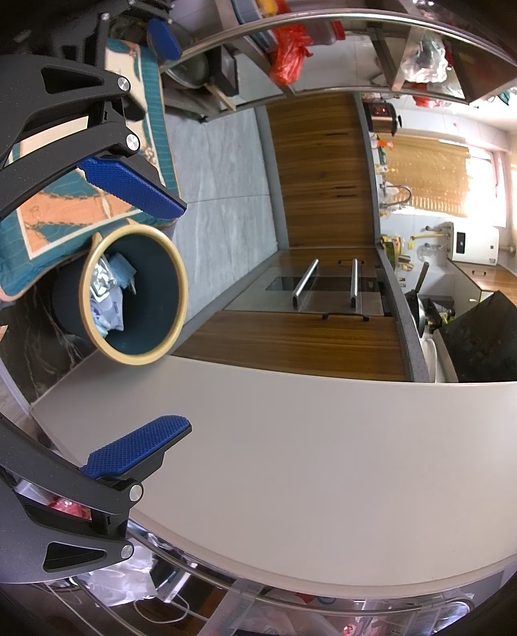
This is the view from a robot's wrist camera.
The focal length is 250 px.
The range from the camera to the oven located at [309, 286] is 103.0 centimetres.
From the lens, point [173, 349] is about 73.5 centimetres away.
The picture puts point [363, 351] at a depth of 57.7 centimetres.
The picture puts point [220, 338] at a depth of 75.9 centimetres.
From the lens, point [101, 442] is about 29.7 centimetres away.
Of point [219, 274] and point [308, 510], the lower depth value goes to point [308, 510].
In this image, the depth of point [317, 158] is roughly 139.6 centimetres.
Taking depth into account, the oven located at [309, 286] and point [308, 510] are 92.2 centimetres apart.
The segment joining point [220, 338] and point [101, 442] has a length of 50.1 centimetres.
